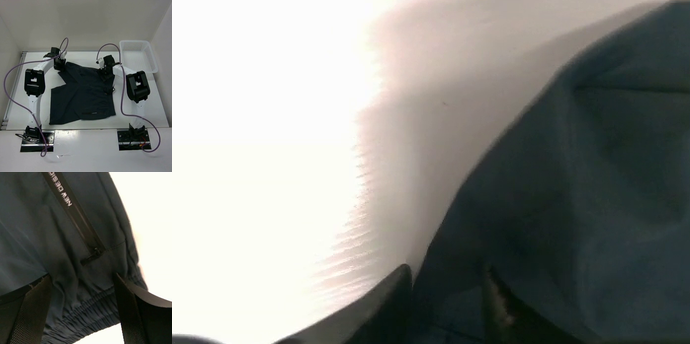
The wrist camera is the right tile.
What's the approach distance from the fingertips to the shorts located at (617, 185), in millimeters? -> About 18 millimeters.
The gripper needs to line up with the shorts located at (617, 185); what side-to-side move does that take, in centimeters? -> Should be 6.3 centimeters to the right.
